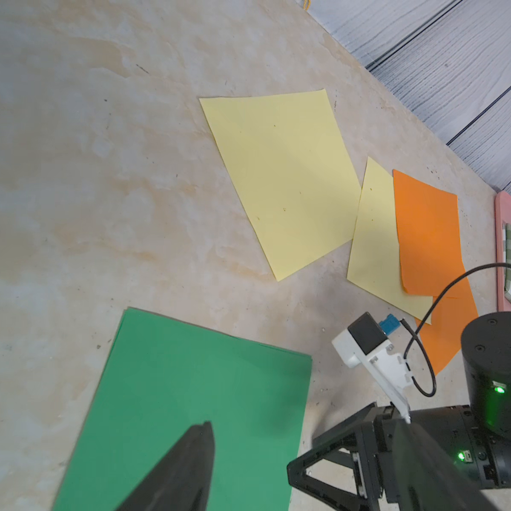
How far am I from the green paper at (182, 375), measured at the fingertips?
18.0 cm.
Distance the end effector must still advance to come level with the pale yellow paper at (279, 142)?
30.3 cm.
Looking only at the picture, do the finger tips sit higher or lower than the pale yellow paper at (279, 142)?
Lower.
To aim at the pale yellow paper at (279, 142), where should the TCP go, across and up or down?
1.9 cm left / 6.0 cm up.
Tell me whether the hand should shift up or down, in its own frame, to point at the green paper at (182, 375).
Down.
